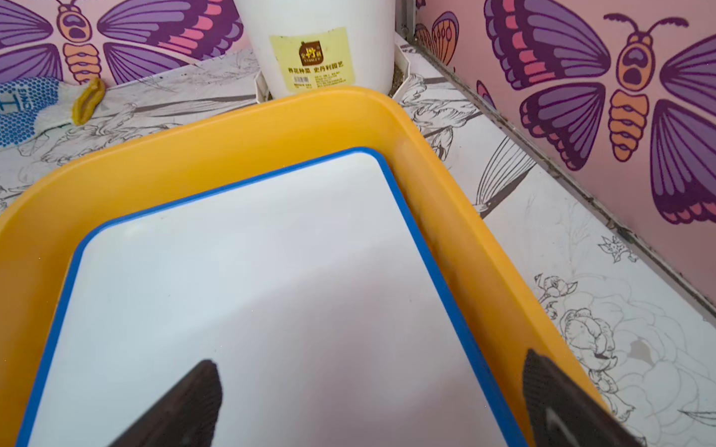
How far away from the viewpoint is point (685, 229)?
234mm

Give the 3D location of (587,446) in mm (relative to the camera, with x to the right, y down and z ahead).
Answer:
(48, 43, 73)

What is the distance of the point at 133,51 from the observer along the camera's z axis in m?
0.408

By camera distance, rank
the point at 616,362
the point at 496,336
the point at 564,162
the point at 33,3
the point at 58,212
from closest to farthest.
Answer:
the point at 496,336, the point at 616,362, the point at 58,212, the point at 564,162, the point at 33,3

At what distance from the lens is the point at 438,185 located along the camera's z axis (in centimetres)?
18.3

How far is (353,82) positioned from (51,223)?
23.2 cm

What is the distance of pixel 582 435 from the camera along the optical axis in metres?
0.074

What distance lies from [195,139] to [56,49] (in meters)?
0.302

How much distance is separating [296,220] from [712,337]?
0.249 metres

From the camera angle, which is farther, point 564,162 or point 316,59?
point 564,162

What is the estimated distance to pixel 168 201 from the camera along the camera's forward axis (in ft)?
0.831

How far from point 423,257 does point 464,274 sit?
0.084 ft

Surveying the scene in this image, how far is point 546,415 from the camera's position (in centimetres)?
8.8

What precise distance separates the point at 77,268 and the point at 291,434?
169mm

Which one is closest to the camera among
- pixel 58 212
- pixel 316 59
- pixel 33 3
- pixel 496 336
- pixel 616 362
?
pixel 496 336

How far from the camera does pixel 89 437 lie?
173mm

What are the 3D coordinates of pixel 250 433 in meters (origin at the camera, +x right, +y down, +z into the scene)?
(-0.050, 0.091, 0.171)

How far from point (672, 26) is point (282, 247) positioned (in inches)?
10.68

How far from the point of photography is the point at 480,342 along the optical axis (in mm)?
179

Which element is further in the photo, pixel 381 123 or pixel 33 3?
pixel 33 3

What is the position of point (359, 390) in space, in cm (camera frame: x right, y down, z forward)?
(0.1, 7.4, 17.2)

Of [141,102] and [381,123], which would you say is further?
[141,102]

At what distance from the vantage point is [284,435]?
0.169 metres
